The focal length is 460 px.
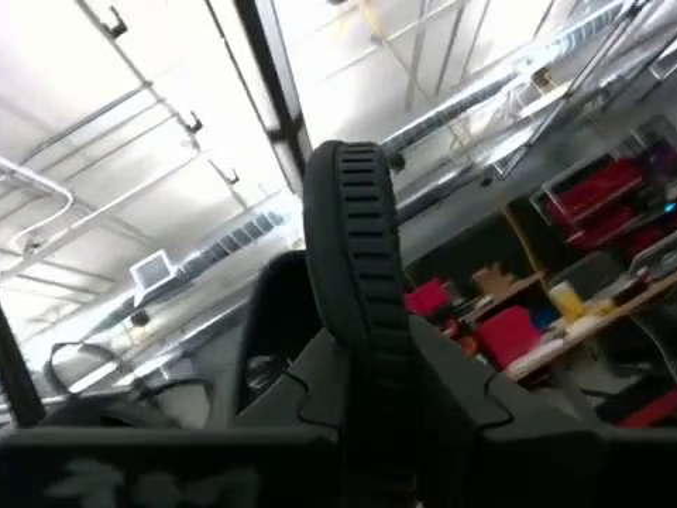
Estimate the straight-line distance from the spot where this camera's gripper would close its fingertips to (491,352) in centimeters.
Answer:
244.7

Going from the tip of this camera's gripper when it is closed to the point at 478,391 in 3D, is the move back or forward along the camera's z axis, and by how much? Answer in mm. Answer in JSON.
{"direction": "back", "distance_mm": 41}

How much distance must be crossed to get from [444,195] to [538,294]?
1.644 meters

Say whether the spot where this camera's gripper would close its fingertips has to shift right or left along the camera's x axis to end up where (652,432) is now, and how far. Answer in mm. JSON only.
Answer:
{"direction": "right", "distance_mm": 17}

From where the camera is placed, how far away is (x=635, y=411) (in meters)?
2.237

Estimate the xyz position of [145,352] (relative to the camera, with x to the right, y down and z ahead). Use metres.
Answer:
(-2.169, 1.102, 5.083)

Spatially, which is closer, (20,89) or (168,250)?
(20,89)

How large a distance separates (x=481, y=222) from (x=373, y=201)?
5542 mm

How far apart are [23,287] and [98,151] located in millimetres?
1549

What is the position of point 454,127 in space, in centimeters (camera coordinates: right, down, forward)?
(129.5, -141.0, 515.1)

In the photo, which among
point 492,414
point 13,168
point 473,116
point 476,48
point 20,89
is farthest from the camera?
point 473,116

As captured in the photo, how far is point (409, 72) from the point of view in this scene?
13.206 ft

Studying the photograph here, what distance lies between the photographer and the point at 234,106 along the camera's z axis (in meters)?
3.189

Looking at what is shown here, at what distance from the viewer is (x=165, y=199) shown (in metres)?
3.710

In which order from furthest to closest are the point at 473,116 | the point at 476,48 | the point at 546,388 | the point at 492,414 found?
the point at 473,116 > the point at 476,48 > the point at 546,388 > the point at 492,414

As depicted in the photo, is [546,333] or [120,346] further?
[120,346]

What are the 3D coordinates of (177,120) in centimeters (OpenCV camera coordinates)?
(-107.6, -88.6, 301.9)

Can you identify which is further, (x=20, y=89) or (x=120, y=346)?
(x=120, y=346)

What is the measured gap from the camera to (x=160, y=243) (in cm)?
425.2

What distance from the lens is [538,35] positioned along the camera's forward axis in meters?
4.615

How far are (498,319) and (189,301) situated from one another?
3665 mm

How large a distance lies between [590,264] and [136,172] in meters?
3.158

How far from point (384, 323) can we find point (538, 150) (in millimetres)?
6254

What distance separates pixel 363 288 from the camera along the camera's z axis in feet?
0.300

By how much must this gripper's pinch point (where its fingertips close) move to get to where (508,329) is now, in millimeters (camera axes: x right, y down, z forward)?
(886, 379, 2322)

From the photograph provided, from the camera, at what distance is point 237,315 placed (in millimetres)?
5509

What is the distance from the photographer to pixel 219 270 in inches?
192.74
